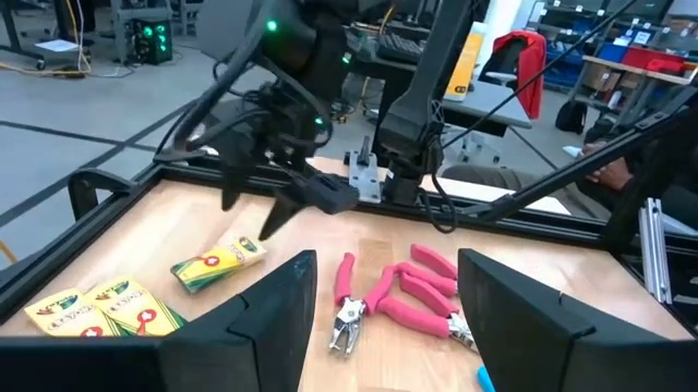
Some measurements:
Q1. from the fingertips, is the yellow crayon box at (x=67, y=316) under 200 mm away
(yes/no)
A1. no

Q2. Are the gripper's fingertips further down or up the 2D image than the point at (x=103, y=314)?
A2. In the 2D image, the gripper's fingertips appear further up.

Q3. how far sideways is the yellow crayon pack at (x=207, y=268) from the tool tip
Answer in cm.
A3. About 16.0 cm to the left, I think.

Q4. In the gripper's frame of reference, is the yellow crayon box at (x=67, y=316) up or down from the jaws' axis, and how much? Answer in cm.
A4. It's 13.5 cm down.

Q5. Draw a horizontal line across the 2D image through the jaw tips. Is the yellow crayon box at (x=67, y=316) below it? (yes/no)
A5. Yes.

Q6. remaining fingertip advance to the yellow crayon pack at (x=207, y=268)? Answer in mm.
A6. The yellow crayon pack at (x=207, y=268): 221 mm.

